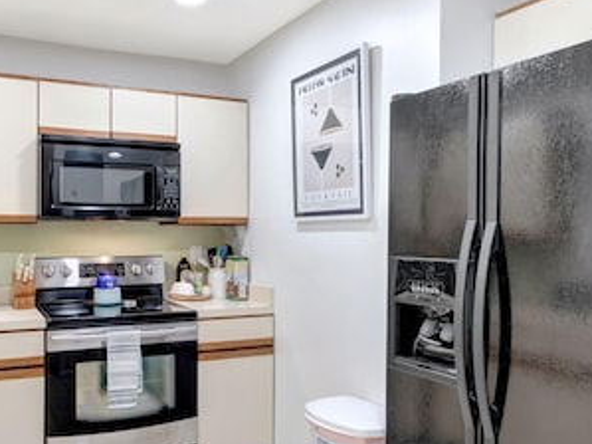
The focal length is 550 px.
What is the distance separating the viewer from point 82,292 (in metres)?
2.98

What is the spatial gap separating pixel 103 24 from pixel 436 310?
2.18 metres

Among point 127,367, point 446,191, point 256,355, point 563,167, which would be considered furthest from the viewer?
point 256,355

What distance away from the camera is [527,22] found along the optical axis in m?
2.13

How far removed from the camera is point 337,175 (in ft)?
8.25

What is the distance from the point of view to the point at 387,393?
1991 mm

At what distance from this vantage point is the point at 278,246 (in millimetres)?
3032

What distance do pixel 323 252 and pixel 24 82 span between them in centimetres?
175

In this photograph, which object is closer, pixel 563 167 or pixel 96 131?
pixel 563 167

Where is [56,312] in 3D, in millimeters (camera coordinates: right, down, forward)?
(-1226, 460, 2660)

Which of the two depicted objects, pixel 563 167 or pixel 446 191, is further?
pixel 446 191

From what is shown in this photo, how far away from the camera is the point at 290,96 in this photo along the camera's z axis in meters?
2.93

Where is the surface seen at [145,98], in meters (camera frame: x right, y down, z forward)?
(-0.86, -0.70, 3.03)

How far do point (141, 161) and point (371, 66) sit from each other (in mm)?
1311

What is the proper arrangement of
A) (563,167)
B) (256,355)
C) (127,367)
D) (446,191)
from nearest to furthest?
(563,167) → (446,191) → (127,367) → (256,355)

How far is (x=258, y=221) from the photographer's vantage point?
325cm

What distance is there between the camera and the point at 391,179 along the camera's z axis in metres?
2.00

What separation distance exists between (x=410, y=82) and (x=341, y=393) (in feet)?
4.44

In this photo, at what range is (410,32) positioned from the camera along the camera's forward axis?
222 cm

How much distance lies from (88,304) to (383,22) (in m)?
2.05

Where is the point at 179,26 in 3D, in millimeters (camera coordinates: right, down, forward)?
(-639, -1044, 2906)

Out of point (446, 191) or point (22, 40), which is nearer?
point (446, 191)

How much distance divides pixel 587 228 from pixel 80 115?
2.38 m
